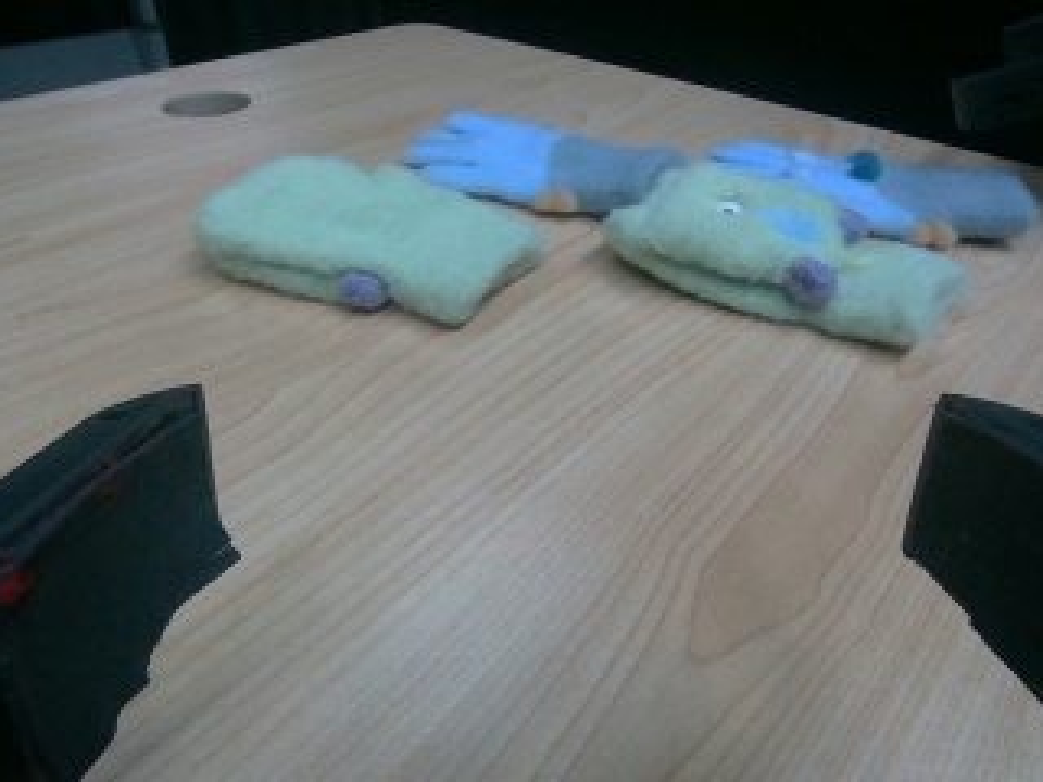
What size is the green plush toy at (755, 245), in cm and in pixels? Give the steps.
Physical size ≈ 11.3 cm
Endpoints: (631, 208), (953, 304)
Size in pixels = √((953 - 631)² + (304 - 208)²) = 336 px
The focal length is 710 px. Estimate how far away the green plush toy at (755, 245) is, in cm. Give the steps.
Distance from the camera = focal length · physical size / size in pixels = 710 · 11.3 / 336 = 23.9 cm
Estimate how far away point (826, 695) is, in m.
0.14
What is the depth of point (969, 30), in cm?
45.0
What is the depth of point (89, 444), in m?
0.07
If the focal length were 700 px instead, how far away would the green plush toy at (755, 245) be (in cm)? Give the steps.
Distance from the camera = focal length · physical size / size in pixels = 700 · 11.3 / 336 = 23.5 cm
